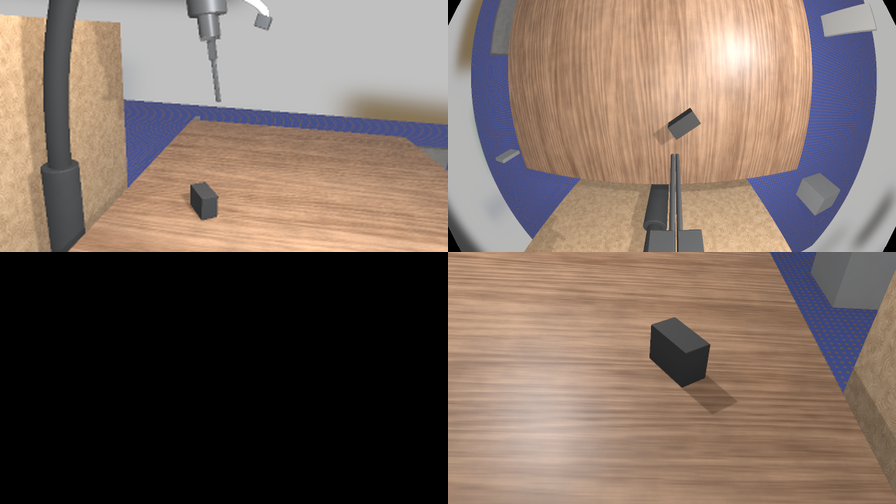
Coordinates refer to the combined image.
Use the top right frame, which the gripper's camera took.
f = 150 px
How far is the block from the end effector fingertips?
0.187m
